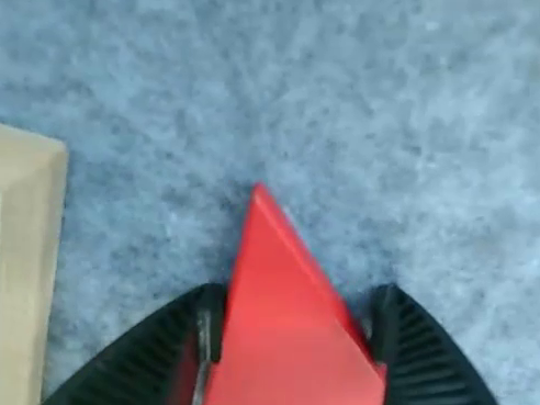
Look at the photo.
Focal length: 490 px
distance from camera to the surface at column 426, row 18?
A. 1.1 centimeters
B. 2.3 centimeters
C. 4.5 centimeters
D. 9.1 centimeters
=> D. 9.1 centimeters
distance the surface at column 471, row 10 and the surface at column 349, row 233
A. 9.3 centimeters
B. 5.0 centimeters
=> B. 5.0 centimeters
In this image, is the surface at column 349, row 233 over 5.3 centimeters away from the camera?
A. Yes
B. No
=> A. Yes
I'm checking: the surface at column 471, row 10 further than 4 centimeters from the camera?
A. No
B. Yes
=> B. Yes
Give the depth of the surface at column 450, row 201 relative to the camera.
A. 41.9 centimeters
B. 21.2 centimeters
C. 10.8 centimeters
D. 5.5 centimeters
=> C. 10.8 centimeters
